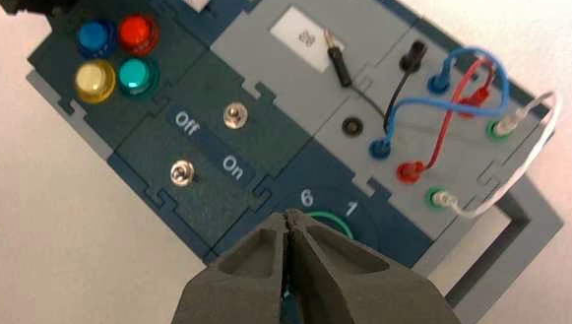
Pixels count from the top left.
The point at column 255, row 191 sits 280 millimeters from the camera.
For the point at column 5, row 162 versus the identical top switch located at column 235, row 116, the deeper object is the point at column 5, row 162.
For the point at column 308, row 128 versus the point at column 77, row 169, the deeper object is the point at column 77, row 169.
